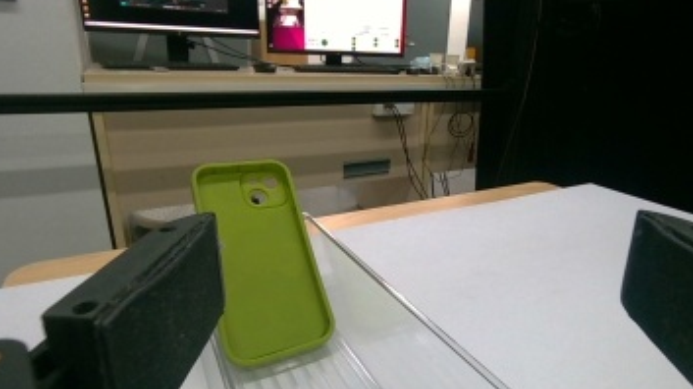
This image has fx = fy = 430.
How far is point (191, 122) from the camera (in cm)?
134.2
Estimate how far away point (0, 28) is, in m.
1.027
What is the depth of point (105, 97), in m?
0.937
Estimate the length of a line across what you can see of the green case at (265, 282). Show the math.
Physical size: about 15.1 cm
Edge pixels: (236, 163), (284, 356)
Size in pixels = sqrt((284 - 236)^2 + (356 - 163)^2) = 199 px
